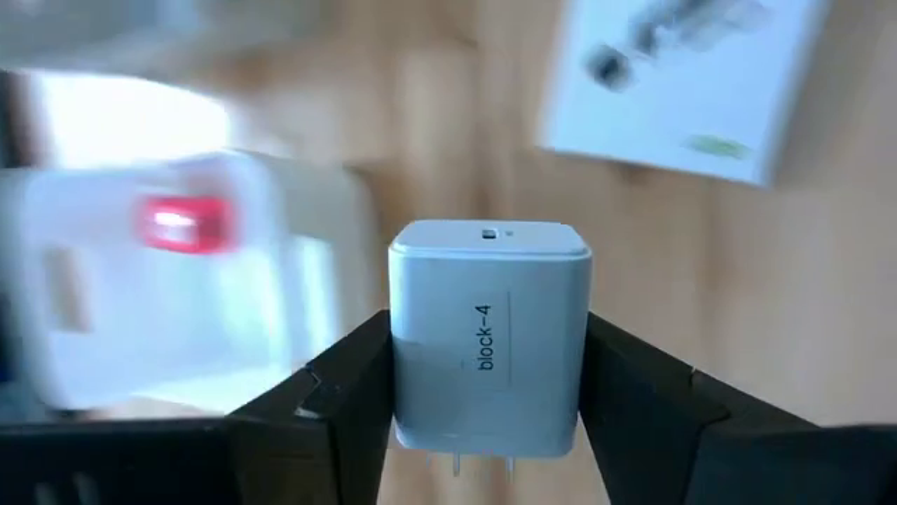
Is the small white charger block located at (488, 337) positioned less than 1.3 cm from the arm's fingertips?
Nope.

